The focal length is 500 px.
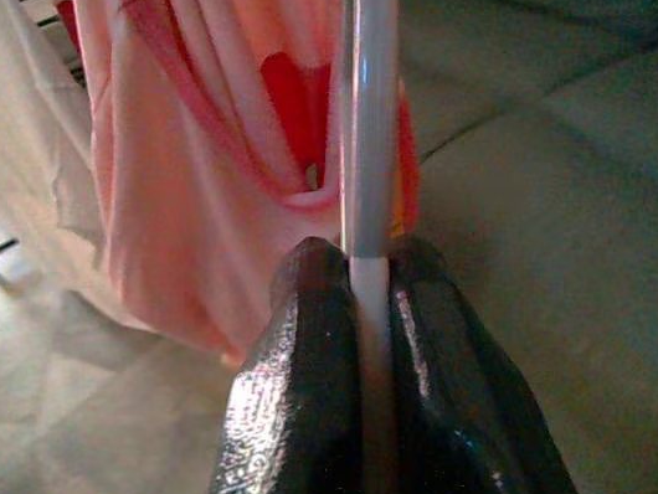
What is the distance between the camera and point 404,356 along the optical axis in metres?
0.07

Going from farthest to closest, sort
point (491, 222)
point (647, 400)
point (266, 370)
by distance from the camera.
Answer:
point (491, 222)
point (647, 400)
point (266, 370)

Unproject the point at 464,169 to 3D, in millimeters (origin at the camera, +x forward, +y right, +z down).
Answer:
(542, 147, -84)

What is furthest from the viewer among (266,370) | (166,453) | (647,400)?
(166,453)

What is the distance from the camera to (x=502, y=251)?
0.49 m

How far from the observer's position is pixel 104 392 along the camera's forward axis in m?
0.90

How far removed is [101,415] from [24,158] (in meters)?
0.46

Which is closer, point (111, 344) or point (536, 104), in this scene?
point (536, 104)

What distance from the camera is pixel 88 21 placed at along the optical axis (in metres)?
0.19

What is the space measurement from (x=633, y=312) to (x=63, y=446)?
87.3 centimetres

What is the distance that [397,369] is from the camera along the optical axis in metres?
0.07

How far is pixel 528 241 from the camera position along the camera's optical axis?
0.48m

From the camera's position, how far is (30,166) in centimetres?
68.9

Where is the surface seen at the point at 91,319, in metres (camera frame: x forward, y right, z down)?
(1.015, -0.485, 0.148)

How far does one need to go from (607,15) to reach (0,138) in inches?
37.51

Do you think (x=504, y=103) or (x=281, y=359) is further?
(x=504, y=103)

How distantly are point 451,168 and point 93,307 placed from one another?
0.82 meters

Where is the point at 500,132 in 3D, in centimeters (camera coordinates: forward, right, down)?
(57.1, 19.7, -13.2)

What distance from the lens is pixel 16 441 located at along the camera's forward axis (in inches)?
34.13

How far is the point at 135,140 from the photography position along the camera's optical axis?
0.23 m

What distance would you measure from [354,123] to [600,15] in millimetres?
924

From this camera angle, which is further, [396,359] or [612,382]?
[612,382]

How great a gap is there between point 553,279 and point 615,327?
6.3 centimetres
